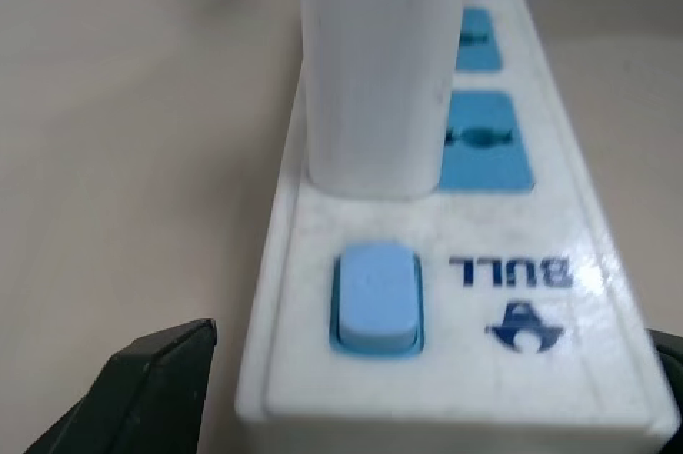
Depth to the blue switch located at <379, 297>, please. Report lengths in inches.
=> 3.2 inches
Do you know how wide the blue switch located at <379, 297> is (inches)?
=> 0.5 inches
